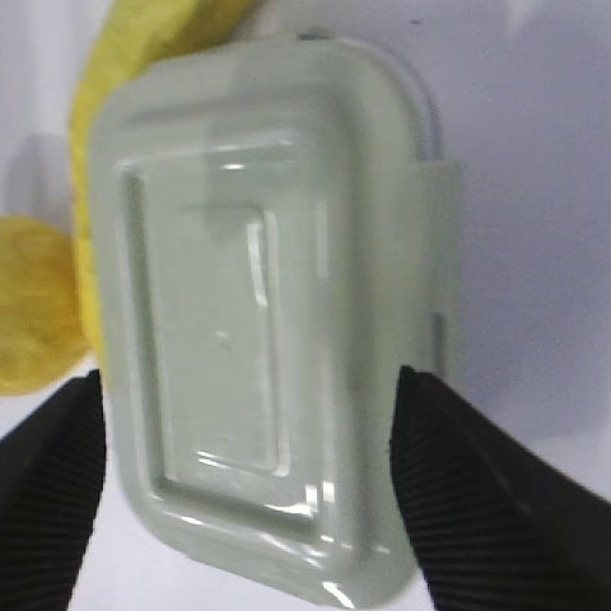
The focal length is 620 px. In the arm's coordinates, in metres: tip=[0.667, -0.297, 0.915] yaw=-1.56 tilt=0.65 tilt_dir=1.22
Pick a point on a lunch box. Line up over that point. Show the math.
Lunch box: pixel (267, 331)
Going straight down, the gripper lands at: (335, 357)
Offset right in the image ~ -0.020 m
Offset up in the image ~ 0.004 m
Image right, in the arm's axes = (cos(yaw), sin(yaw)) = (cos(-1.56), sin(-1.56)) = (0.011, -1.000)
Image up, in the arm's axes = (-sin(yaw), cos(yaw)) = (1.000, 0.011)
Move = offset right * image right + offset up * image up = -0.020 * (0.011, -1.000) + 0.004 * (1.000, 0.011) = (0.004, 0.020) m
Target = tip + move = (0.667, -0.297) + (0.004, 0.020) = (0.671, -0.277) m
Distance to move = sqrt(0.004**2 + 0.020**2) = 0.02040 m
Lined up to begin with (within 0.02 m)? 0.02040 >= 0.02, so no
